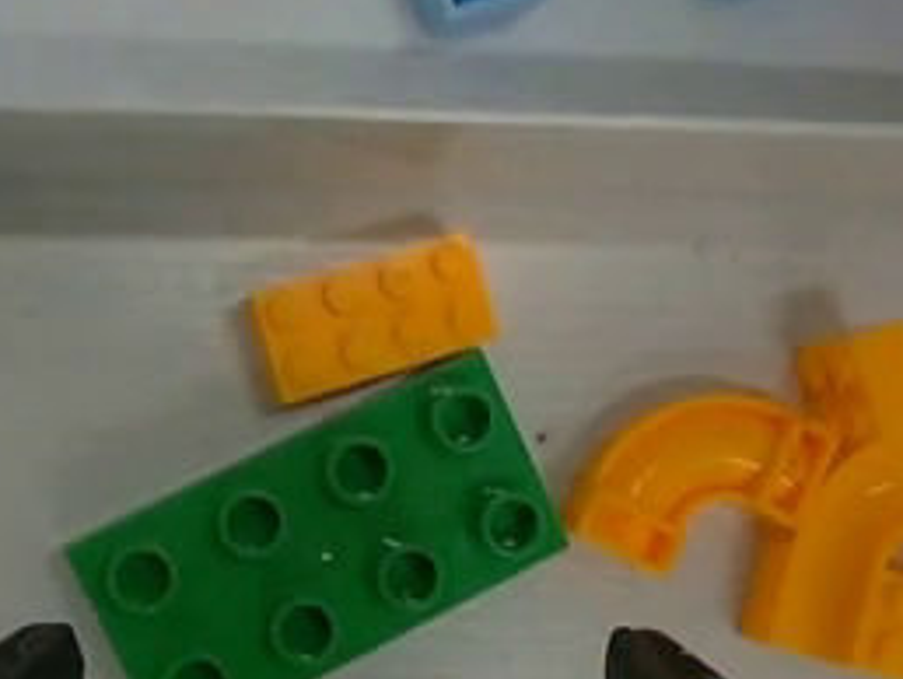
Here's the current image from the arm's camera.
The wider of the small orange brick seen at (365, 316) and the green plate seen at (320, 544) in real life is the green plate.
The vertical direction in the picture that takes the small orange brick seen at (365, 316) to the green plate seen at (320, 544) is down.
